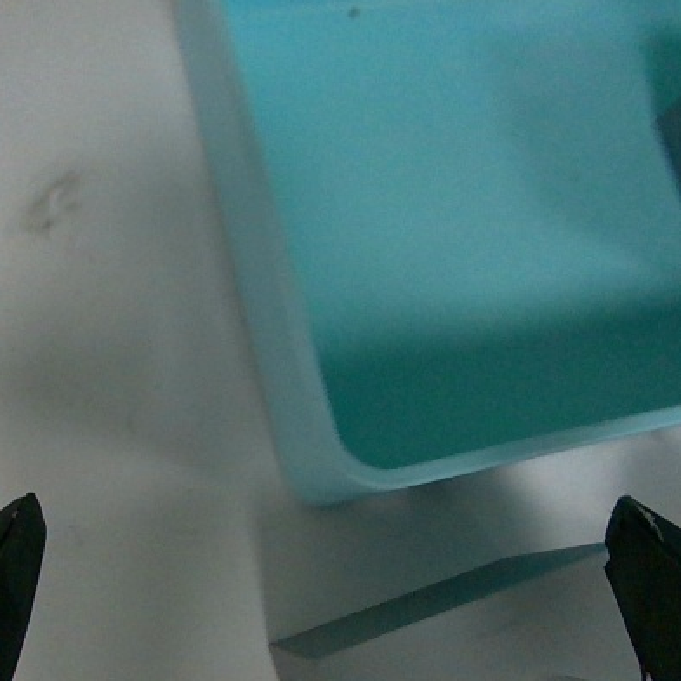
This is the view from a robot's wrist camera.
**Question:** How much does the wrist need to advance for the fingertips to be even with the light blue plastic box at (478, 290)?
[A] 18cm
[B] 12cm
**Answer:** [A] 18cm

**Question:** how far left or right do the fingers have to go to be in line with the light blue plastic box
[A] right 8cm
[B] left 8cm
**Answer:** [A] right 8cm

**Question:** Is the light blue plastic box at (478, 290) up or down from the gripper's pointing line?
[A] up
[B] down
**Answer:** [B] down

